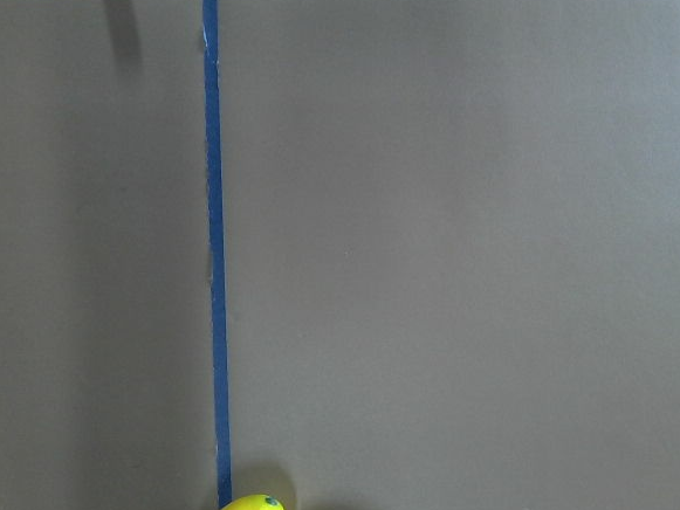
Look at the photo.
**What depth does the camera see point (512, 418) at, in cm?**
38.3

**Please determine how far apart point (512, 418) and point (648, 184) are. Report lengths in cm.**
19.2

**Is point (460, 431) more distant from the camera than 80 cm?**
no

